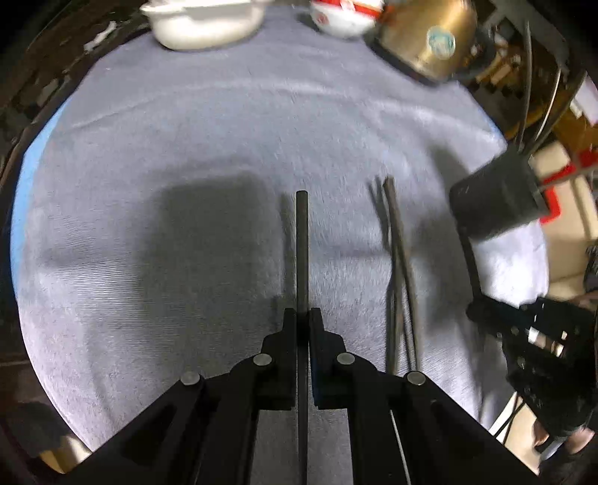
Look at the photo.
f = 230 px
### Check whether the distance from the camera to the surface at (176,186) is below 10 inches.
Yep.

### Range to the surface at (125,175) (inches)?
About 5.1 inches.

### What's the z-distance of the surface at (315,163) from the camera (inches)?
About 6.5 inches.

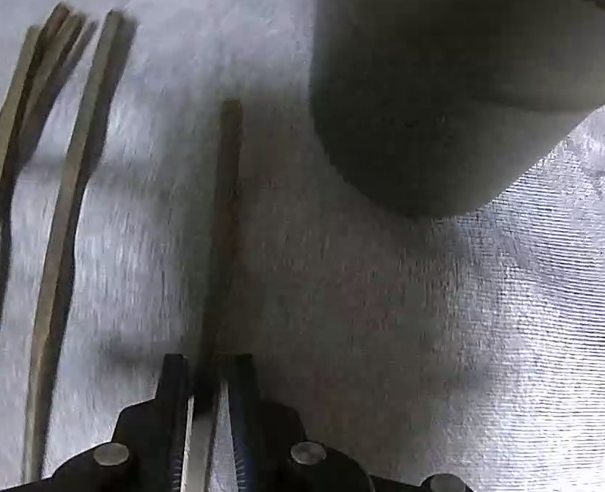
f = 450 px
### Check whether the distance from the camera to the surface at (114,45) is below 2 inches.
Nope.

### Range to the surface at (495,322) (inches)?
About 5.1 inches.

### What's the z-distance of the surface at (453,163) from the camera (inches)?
About 3.9 inches.

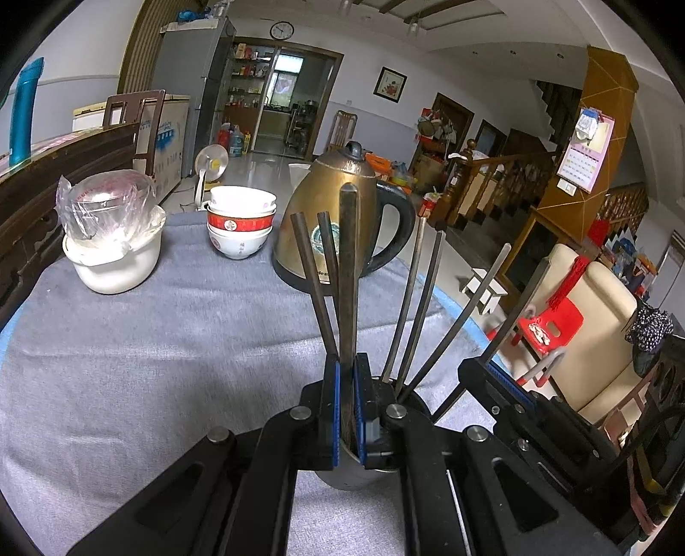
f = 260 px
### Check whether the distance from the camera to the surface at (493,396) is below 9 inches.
Yep.

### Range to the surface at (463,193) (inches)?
About 106.4 inches.

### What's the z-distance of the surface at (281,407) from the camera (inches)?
About 10.1 inches.

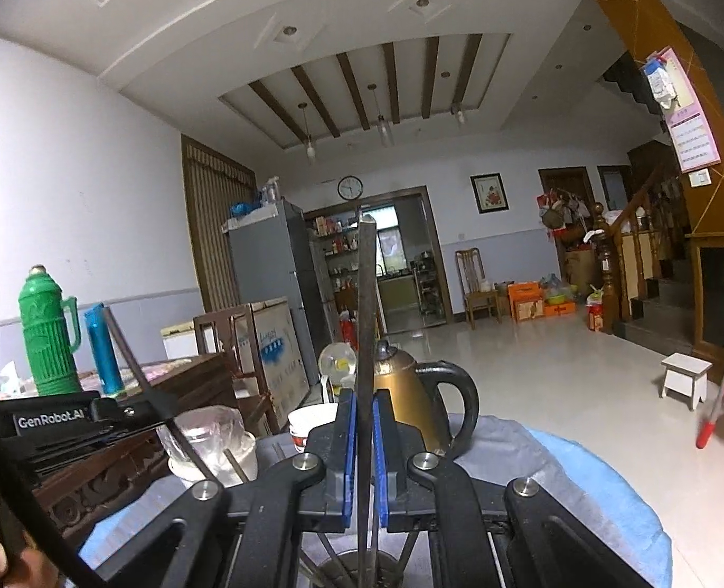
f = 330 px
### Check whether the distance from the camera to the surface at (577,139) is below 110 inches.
Nope.

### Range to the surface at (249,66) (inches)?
About 76.1 inches.

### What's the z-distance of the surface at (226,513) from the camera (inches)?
About 2.4 inches.

